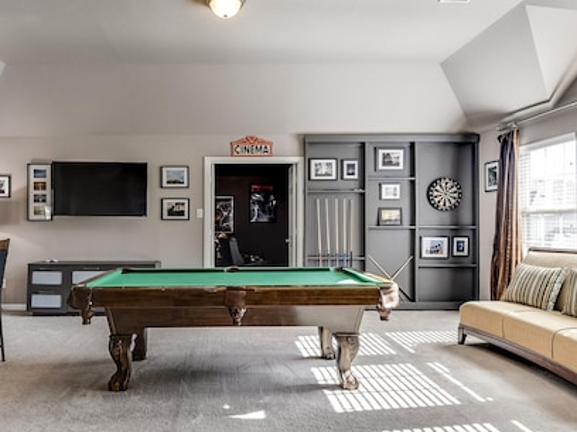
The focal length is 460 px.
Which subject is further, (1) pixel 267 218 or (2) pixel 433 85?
(1) pixel 267 218

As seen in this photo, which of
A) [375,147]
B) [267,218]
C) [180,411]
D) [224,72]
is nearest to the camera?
[180,411]

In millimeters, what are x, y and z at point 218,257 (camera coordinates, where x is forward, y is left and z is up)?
(8922, 1405, -825)

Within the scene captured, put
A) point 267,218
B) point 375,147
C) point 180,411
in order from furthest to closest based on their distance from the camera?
point 267,218, point 375,147, point 180,411

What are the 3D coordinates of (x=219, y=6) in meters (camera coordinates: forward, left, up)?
(3.70, 0.57, 1.71)

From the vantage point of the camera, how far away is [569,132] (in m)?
5.11

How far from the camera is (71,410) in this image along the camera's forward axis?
8.89 ft

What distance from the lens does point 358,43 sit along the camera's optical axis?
5.00 meters

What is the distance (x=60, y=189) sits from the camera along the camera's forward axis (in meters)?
5.81

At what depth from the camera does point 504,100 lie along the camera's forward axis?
18.8 ft

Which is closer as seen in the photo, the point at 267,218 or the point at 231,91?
the point at 231,91

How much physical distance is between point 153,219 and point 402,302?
362 cm

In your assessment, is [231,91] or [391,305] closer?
[391,305]

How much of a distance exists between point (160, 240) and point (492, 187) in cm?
445

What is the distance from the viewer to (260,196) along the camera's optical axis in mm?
9198

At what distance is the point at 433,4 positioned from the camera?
13.7ft

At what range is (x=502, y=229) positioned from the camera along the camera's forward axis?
5779mm

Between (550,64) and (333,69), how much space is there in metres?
2.21

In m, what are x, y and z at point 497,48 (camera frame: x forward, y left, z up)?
(5.05, -2.10, 1.72)

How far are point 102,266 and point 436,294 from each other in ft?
14.9

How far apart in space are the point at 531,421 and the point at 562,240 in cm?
294

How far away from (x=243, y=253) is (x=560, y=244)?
532 centimetres

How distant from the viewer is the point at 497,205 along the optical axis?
598 centimetres
